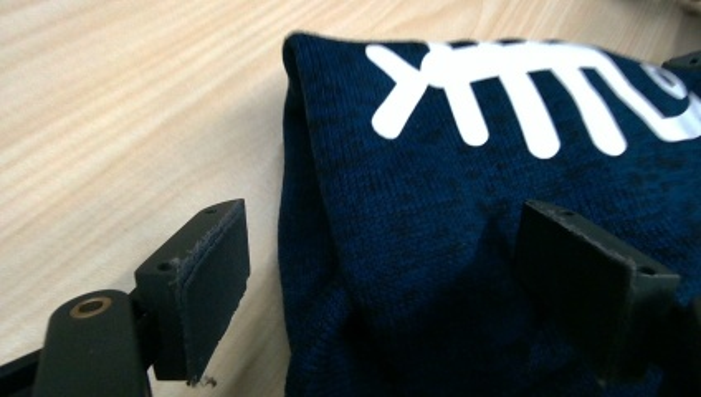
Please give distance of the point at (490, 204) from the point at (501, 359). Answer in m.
0.037m
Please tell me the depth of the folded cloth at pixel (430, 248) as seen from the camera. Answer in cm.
8.2cm
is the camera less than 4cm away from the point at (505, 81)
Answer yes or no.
No
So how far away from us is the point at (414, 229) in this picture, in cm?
8.3cm
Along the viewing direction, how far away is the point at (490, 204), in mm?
91mm
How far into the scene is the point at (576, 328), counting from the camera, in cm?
7.1cm
